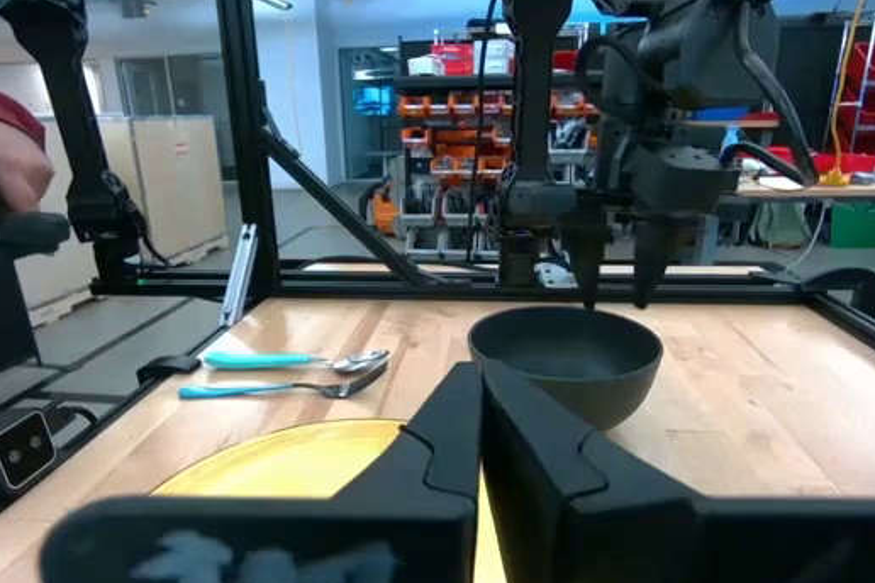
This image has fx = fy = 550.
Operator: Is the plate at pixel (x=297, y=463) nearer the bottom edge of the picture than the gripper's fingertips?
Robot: Yes.
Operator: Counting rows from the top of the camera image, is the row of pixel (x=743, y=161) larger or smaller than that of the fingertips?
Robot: Smaller.
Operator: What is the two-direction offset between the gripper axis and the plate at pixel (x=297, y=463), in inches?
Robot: Left: 4.0 inches, down: 7.8 inches.
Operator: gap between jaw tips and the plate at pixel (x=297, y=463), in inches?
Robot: Approximately 12.5 inches.
